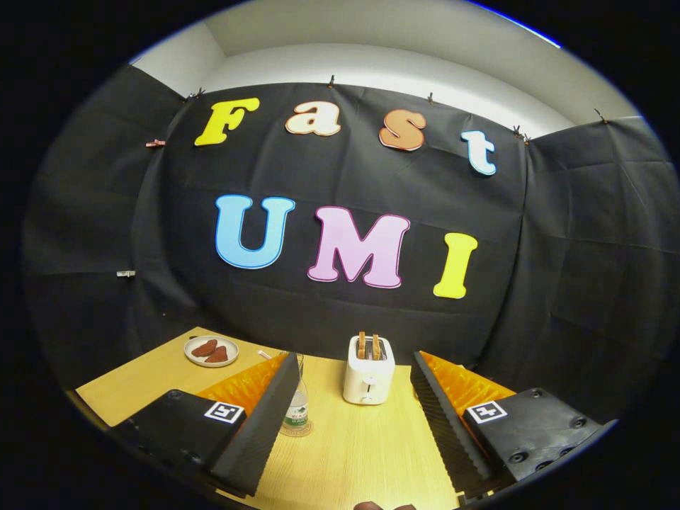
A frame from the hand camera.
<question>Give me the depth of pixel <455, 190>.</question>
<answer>0.814 m</answer>
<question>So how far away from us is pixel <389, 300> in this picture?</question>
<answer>0.835 m</answer>
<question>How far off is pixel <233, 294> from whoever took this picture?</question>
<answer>0.860 m</answer>
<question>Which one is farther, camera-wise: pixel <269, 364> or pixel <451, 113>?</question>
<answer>Pixel <451, 113></answer>
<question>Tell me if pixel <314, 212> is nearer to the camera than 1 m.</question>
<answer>Yes</answer>
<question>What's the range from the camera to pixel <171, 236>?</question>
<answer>0.863 m</answer>
